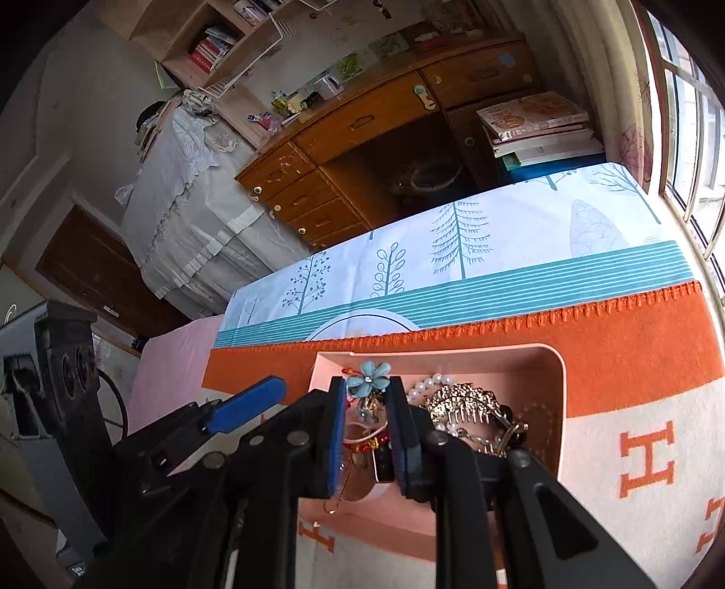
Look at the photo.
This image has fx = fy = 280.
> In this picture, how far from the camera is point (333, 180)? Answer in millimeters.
994 mm
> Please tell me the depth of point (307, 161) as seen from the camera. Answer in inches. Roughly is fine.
36 in
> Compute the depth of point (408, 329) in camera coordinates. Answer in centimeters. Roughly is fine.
25 cm
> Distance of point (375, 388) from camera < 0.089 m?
no
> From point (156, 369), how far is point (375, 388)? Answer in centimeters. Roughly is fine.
149 cm
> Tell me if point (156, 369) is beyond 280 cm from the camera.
no
